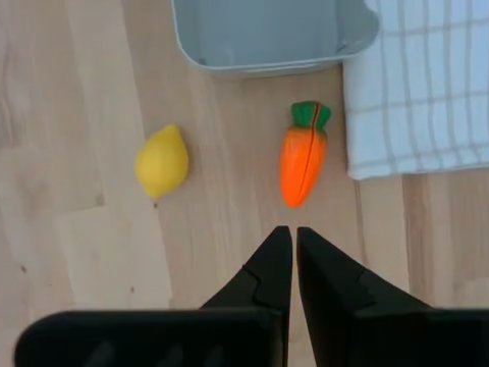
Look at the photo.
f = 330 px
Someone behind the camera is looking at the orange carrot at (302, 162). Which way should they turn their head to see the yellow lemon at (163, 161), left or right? left
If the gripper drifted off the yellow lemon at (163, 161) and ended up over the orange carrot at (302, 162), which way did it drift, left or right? right
